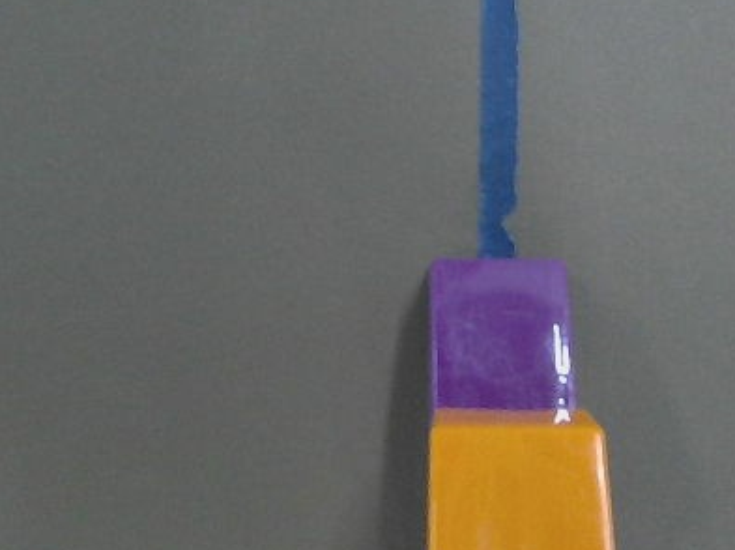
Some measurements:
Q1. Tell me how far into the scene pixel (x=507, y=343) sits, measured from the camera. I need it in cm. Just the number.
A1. 18.7

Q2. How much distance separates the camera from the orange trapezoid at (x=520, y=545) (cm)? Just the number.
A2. 14.5

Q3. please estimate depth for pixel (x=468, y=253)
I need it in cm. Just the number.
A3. 21.3

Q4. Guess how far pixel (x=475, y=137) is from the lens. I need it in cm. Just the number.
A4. 21.4

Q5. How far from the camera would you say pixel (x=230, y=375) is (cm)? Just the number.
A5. 21.7

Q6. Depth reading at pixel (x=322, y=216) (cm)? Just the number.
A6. 21.7

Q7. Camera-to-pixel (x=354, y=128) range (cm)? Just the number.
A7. 21.7

